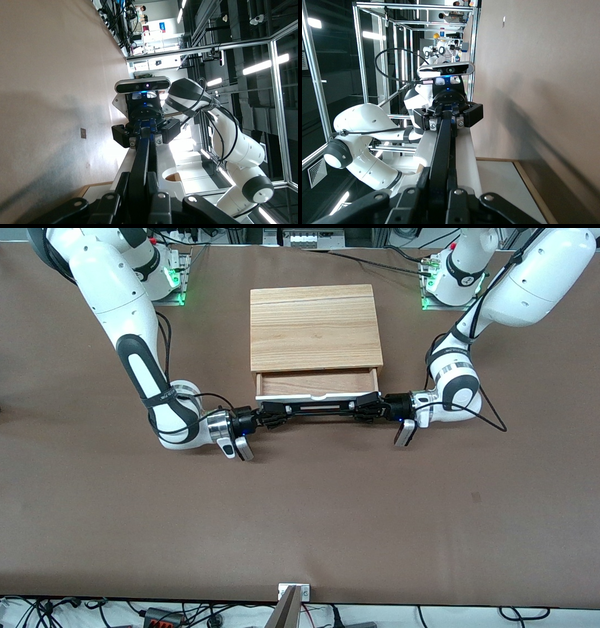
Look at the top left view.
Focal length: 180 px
1. Looking at this photo, what's the depth of point (64, 172)? In centimetres, please.
32.2 cm
2. Order point (281, 108) and point (141, 155) by distance to the camera: which is closest?
Point (141, 155)
3. Let me know the depth of the bar seen at (142, 163). In centimetres, please.
16.3 cm
4. Distance of point (72, 91) from the lens? In centimetres, please.
40.4 cm
5. Between point (21, 142) and point (98, 170), which is further from where the shot was taken?
Point (98, 170)
6. how far away is point (132, 149) from the camera in this shot
In centimetres, please.
29.8 cm
7. If I drew a straight line from point (72, 91) to the bar seen at (142, 163), how long would it be? In centimetres, please.
30.9 cm
